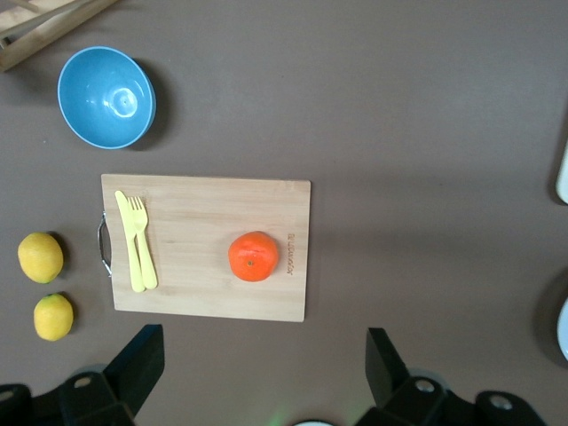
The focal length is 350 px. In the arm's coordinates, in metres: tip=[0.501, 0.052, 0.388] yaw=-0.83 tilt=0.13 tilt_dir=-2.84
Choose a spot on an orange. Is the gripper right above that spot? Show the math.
Orange: at (253, 253)
Where the gripper would land: (293, 207)
Gap right in the picture: about -0.057 m
Gap up in the picture: about -0.058 m
Picture right, in the arm's axes = (cos(yaw), sin(yaw)) = (cos(-0.83), sin(-0.83)) = (0.675, -0.738)
Picture up, in the arm's axes = (-sin(yaw), cos(yaw)) = (0.738, 0.675)
Move = gap right * picture right + gap up * picture up = -0.057 * (0.675, -0.738) + (-0.058) * (0.738, 0.675) = (-0.081, 0.003) m
New position = tip + move = (0.501, 0.052) + (-0.081, 0.003) = (0.420, 0.055) m
Distance to move = sqrt((-0.081)^2 + 0.003^2) = 0.081 m
Lined up (within 0.02 m)? 0.081 >= 0.02, so no
